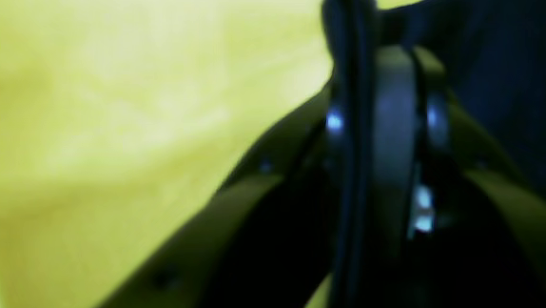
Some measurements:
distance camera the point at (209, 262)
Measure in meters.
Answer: ~0.072 m
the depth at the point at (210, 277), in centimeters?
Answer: ~6.9 cm
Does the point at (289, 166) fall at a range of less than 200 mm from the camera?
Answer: yes
